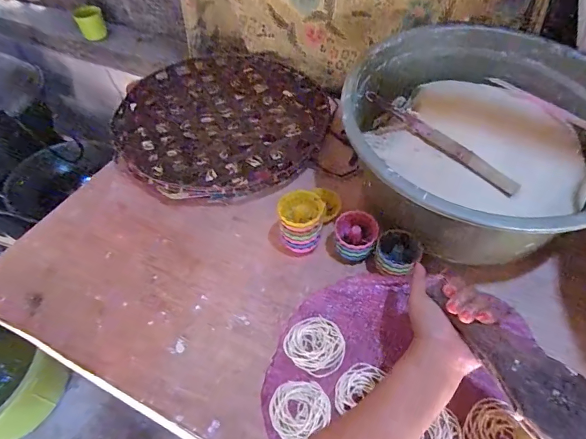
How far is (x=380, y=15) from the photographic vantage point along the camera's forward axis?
28.49 inches

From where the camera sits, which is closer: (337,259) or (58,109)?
(337,259)

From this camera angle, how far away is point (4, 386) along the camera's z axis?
4.984 ft

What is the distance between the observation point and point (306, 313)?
535mm

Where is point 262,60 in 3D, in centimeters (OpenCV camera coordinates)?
(-6.5, -35.1, 87.0)

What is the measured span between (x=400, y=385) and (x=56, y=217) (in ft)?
1.909

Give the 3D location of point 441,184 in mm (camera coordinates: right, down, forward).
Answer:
(217, -51, 551)

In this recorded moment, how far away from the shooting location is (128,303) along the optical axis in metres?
0.562

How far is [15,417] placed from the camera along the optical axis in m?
1.248

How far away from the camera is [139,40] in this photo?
132.5 centimetres

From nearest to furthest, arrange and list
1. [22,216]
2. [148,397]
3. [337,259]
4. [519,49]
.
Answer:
[148,397] → [337,259] → [519,49] → [22,216]

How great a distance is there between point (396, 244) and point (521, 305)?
0.198 m

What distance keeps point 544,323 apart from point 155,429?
124.1 centimetres

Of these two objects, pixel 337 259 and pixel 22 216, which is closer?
pixel 337 259

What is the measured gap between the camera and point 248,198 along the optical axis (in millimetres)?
664

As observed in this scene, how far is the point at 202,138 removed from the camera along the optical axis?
0.729 metres

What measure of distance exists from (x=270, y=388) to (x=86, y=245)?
0.360 meters

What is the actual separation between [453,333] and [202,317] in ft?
1.078

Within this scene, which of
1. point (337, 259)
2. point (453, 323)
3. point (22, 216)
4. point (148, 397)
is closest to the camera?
point (453, 323)

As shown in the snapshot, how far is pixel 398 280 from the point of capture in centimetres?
55.1

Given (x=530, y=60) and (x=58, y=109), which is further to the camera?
(x=58, y=109)

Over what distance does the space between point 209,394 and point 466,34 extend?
694 mm

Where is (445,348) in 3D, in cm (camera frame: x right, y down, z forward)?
(15.9, 13.5, 39.2)
